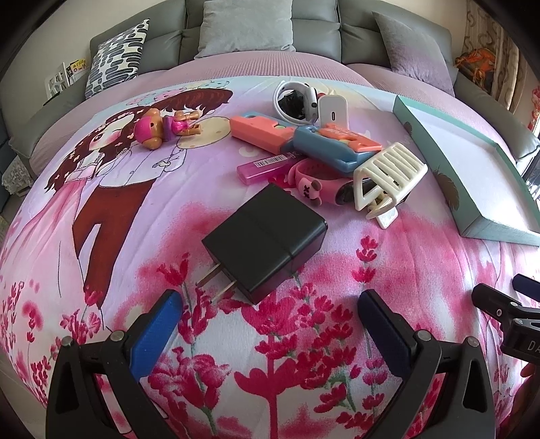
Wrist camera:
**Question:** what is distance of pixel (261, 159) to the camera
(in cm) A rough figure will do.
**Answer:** 16 cm

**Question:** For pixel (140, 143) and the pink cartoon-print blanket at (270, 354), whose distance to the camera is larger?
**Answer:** pixel (140, 143)

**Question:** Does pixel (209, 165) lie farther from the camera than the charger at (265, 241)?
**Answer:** yes

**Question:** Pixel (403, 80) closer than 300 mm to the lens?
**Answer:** no

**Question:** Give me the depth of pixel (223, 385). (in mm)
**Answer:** 77 mm

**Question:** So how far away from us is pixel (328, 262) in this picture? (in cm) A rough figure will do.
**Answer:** 11 cm

